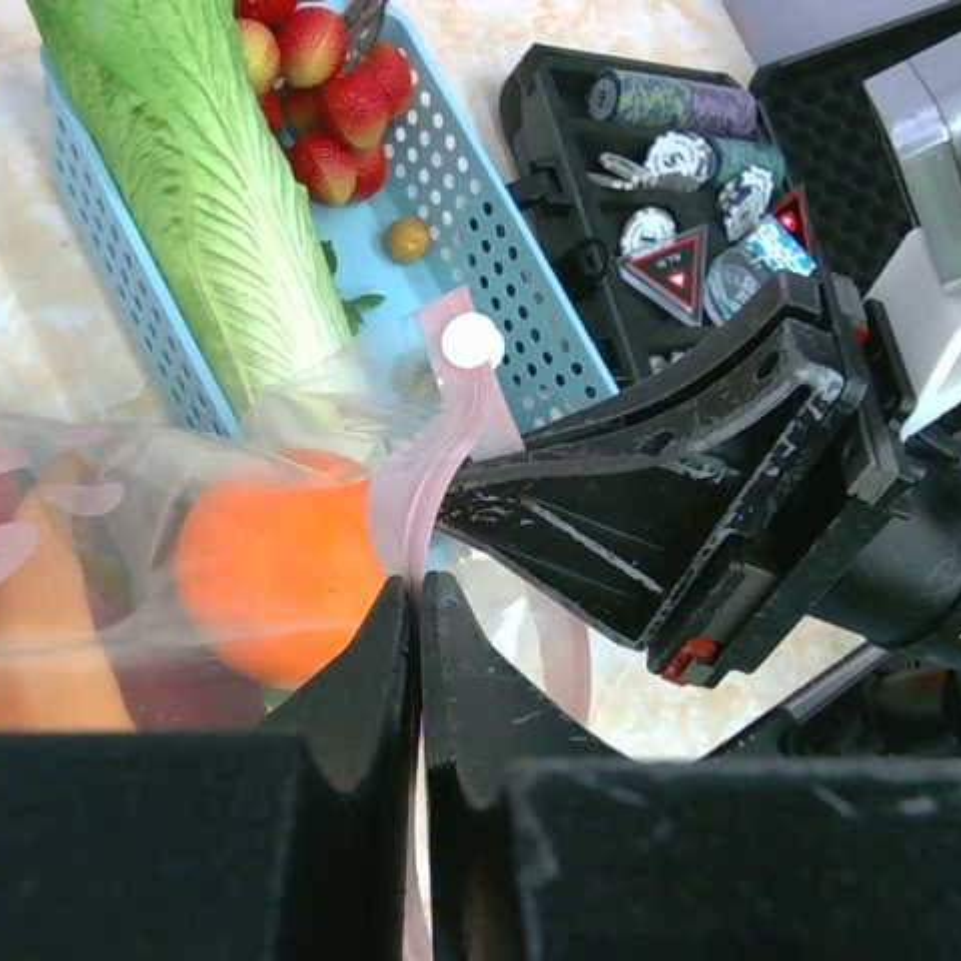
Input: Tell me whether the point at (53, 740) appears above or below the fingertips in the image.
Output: Below.
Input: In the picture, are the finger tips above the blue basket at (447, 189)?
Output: No.
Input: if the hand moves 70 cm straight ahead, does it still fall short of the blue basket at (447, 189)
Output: No.
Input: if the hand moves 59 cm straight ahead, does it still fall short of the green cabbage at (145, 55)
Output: No.
